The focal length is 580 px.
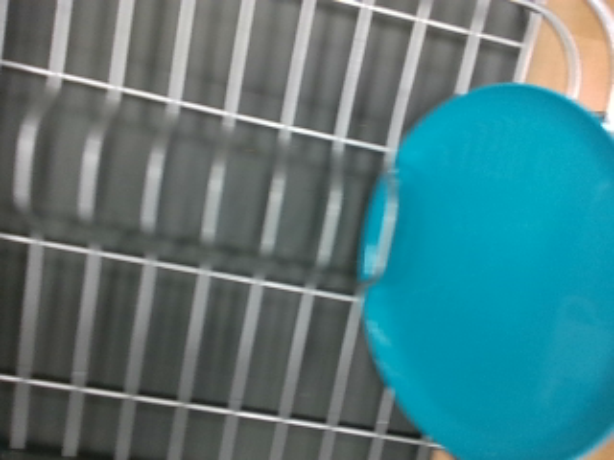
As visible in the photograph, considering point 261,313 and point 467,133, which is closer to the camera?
point 467,133

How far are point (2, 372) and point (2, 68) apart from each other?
0.177 m

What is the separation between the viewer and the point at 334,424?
1.218 feet

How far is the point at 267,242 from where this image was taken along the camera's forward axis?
30.8 cm

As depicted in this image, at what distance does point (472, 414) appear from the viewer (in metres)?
0.295

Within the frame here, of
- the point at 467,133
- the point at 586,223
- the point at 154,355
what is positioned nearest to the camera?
the point at 586,223

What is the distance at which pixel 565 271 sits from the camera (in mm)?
262

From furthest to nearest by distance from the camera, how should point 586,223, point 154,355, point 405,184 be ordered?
point 154,355
point 405,184
point 586,223

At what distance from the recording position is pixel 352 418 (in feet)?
1.245

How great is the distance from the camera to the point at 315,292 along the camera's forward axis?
351 mm

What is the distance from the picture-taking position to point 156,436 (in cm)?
36.6

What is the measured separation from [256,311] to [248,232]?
47mm

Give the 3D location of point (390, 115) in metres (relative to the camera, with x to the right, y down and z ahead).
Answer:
(0.044, -0.068, 0.352)

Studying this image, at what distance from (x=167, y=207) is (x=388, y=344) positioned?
0.152 m

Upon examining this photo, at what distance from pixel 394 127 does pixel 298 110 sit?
58mm

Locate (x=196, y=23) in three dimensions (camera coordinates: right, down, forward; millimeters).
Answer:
(-68, -116, 332)

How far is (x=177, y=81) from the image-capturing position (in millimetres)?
315

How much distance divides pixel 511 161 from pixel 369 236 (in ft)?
0.324

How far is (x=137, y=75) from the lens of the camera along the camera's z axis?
0.333 meters

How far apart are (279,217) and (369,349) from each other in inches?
4.03

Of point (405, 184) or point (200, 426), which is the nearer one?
point (405, 184)

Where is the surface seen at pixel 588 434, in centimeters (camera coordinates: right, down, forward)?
(11.2, 8.5, 24.4)

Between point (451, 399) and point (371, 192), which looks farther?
point (371, 192)
